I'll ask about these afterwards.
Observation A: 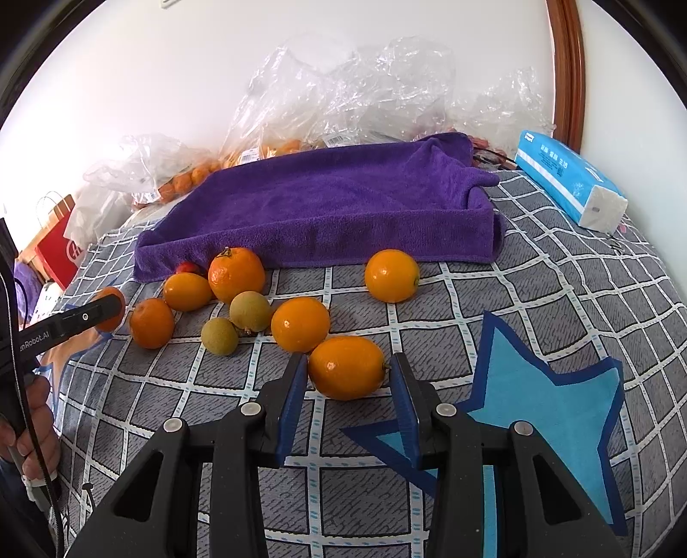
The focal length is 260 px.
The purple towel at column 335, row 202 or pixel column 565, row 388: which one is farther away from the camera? The purple towel at column 335, row 202 is the farther one.
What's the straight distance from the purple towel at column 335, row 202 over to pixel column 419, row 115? They're about 19.9 cm apart.
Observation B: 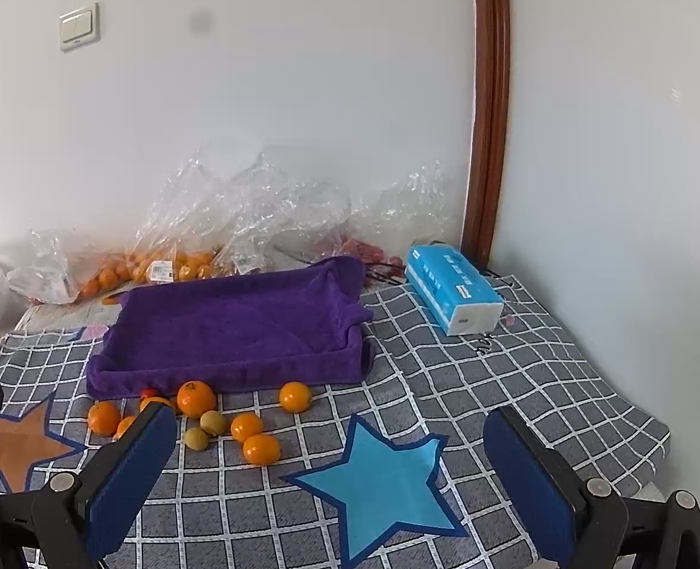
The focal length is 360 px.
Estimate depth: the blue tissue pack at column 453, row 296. It's roughly 47.4 cm from the lens.
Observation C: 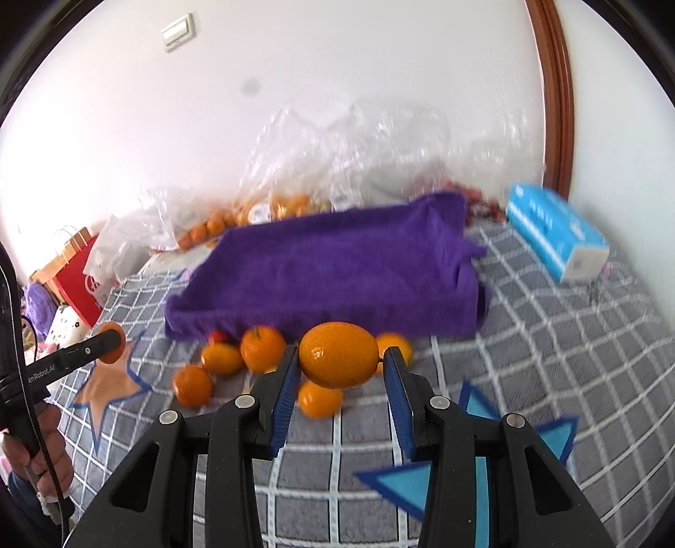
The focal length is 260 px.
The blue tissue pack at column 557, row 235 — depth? I'd say 22.1 cm.
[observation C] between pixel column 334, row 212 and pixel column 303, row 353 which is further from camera Pixel column 334, row 212.
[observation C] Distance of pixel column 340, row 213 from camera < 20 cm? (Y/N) N
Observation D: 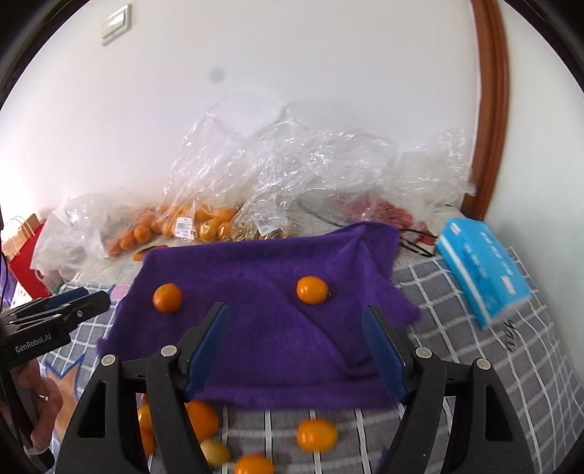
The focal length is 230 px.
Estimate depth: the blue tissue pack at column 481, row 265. That's 20.5 cm.
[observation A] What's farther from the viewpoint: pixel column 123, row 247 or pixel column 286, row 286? Pixel column 123, row 247, it's more distant.
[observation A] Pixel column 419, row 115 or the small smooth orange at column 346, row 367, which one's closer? It looks like the small smooth orange at column 346, row 367 is nearer.
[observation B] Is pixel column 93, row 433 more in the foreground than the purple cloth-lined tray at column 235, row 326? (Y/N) Y
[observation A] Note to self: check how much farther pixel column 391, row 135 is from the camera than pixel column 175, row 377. Something like 20.2 cm.
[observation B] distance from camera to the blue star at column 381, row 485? I'd say 30.0 cm.
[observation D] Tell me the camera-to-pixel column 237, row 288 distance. Maybe 28.9 cm.
